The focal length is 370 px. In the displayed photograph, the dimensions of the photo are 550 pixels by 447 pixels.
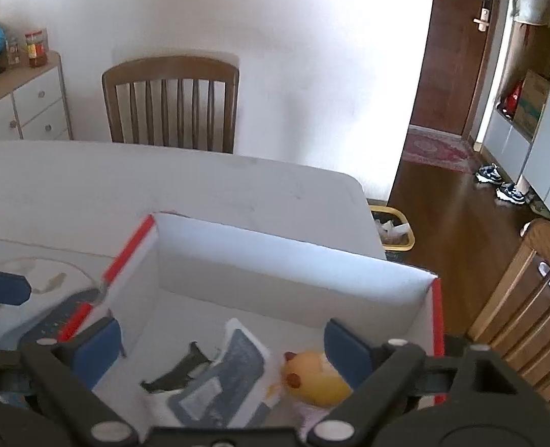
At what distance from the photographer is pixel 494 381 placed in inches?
2.91

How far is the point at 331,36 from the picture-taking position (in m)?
1.109

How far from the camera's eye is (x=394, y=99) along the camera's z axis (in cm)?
122.2

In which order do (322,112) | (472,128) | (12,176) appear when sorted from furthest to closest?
(472,128) > (322,112) > (12,176)

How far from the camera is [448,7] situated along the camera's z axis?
2265 mm

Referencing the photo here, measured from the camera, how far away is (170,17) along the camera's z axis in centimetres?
108.5

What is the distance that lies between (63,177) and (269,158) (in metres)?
0.907

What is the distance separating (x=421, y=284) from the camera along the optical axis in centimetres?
32.8

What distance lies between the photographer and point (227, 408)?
262 mm

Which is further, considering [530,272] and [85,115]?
[530,272]

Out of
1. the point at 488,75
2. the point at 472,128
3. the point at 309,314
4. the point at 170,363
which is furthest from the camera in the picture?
the point at 472,128

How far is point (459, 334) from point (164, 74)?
1467 mm

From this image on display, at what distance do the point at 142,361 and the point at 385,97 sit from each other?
3.854ft

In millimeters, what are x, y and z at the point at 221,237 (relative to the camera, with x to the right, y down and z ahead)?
(-49, 13, 351)

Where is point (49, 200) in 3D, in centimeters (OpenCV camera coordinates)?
(-35.8, -4.0, 52.6)

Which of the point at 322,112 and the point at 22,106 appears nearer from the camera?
the point at 22,106

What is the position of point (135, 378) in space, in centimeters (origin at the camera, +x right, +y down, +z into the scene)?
(-13.0, 14.8, 32.0)

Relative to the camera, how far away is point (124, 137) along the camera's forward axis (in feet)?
4.091

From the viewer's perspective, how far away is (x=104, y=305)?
0.278 m

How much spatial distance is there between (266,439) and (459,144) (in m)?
3.198

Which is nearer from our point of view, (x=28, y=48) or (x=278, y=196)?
(x=278, y=196)

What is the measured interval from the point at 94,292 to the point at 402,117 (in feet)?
3.879

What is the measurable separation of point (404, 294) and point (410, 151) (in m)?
2.405
